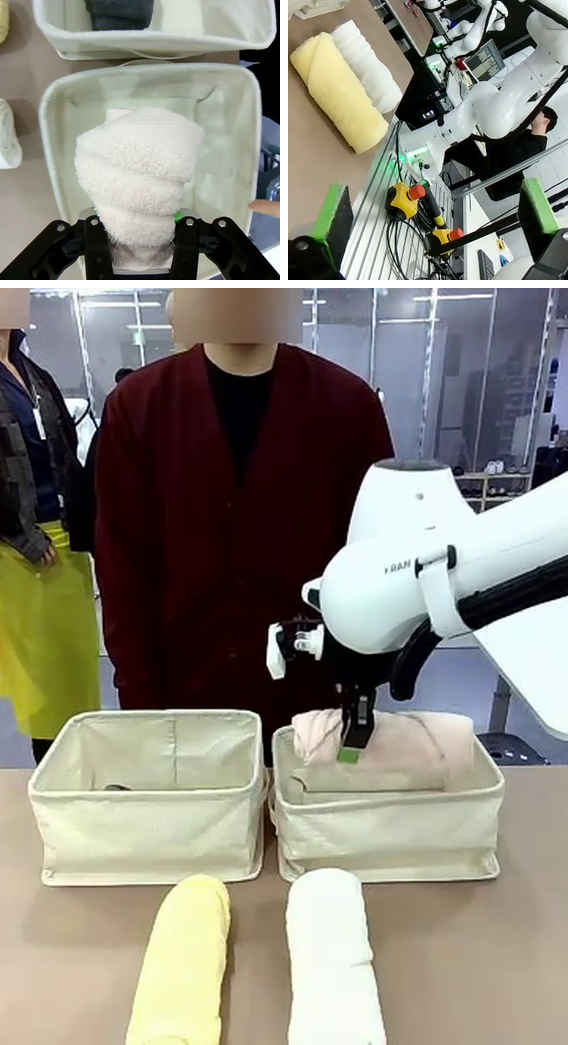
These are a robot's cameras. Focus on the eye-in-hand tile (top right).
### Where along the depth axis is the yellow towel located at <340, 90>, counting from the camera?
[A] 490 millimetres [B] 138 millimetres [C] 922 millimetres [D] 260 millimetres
A

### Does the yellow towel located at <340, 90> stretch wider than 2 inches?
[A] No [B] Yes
B

